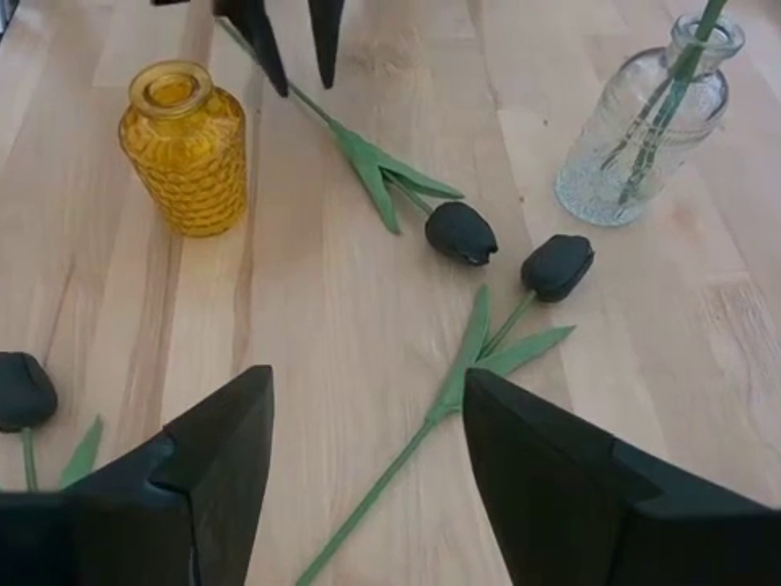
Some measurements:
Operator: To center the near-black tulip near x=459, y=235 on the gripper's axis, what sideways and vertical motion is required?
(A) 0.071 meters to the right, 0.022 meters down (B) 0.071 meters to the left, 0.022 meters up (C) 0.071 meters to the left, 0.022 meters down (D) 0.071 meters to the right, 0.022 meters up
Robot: A
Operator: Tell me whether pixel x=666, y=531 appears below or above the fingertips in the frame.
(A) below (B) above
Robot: A
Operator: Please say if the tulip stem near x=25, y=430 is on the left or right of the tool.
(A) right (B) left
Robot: B
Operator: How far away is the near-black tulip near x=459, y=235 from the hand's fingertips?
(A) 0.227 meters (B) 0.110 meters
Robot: A
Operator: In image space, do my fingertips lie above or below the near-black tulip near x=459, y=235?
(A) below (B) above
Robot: A
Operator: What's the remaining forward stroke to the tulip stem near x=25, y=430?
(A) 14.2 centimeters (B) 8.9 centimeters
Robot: A
